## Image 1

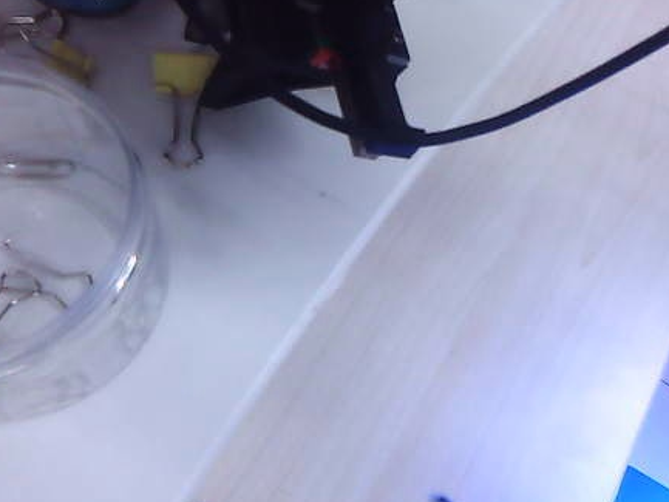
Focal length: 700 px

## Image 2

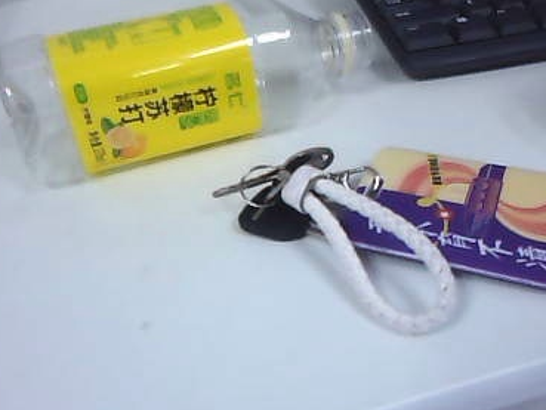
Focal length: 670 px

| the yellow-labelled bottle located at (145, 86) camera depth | 300 mm |
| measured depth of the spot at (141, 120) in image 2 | 307 mm |
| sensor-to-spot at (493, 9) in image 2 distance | 379 mm |
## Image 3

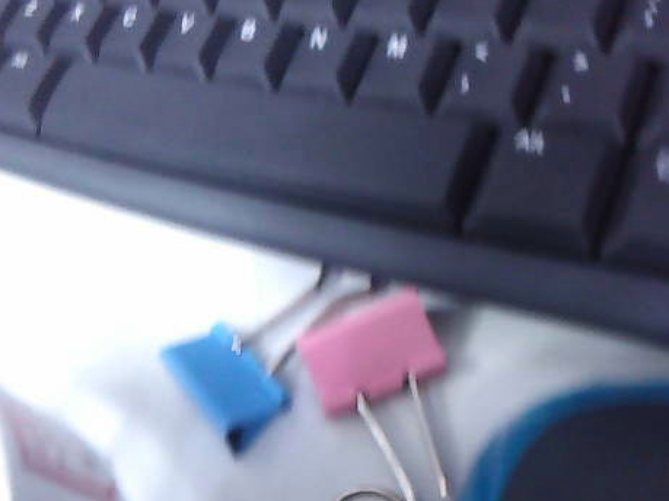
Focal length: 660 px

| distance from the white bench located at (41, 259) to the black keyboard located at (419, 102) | 106 mm |
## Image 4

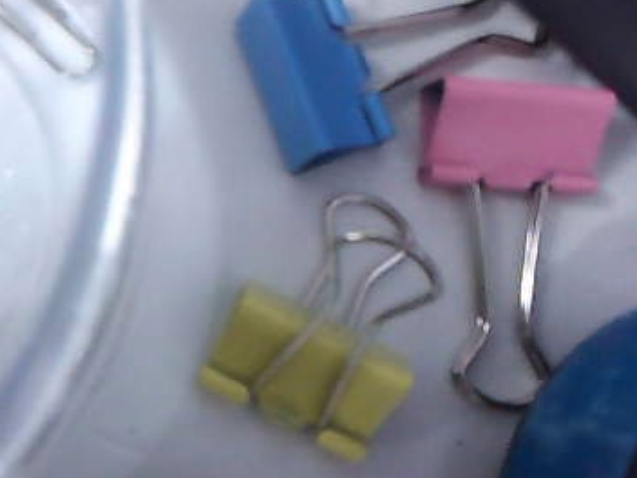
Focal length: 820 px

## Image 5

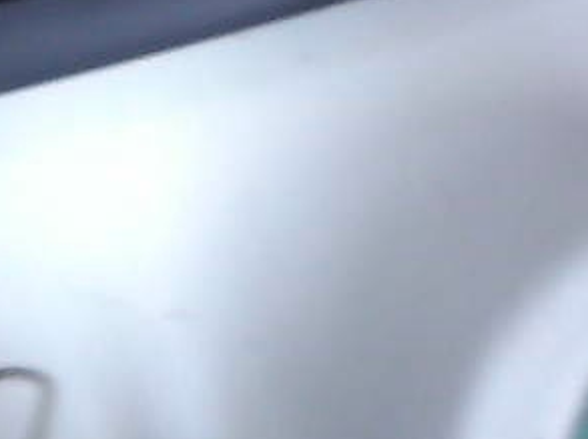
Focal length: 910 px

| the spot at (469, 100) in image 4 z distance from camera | 122 mm |
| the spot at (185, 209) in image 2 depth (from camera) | 296 mm |
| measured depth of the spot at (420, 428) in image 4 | 123 mm |
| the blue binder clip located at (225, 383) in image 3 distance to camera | 130 mm |
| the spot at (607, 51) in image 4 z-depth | 124 mm |
